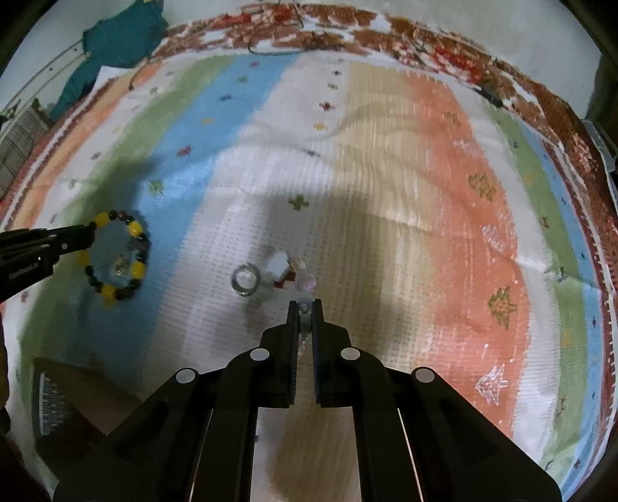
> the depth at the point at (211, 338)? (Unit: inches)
5.5 in.
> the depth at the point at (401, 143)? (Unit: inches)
8.7 in.
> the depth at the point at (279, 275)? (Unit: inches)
6.3 in.
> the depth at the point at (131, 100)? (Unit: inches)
11.4 in.
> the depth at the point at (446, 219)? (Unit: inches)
7.2 in.
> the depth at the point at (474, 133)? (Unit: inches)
10.2 in.
